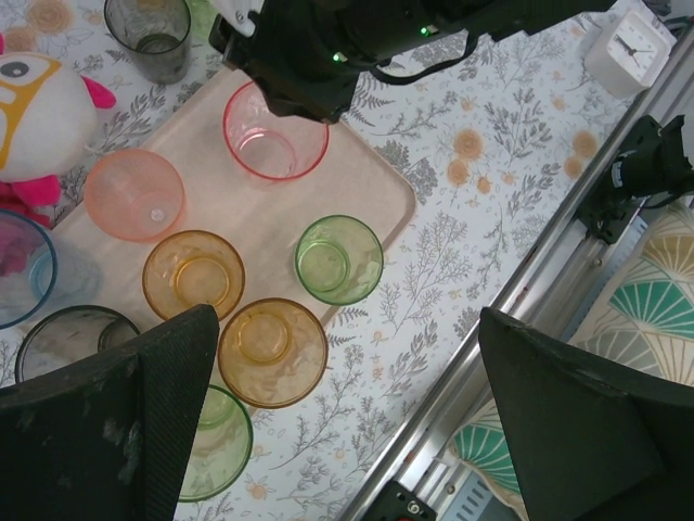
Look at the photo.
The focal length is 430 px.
* **end effector approach distance the plush toy (millimeters):** 250
* **lateral correction for the plush toy:** left
* **gripper advance needed to reach the tray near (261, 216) (millimeters):** 255
